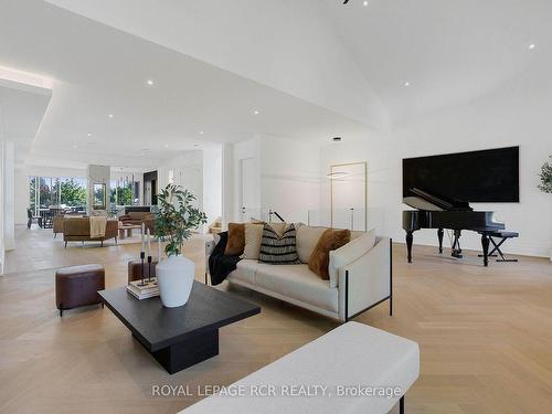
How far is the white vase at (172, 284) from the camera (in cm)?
206.4
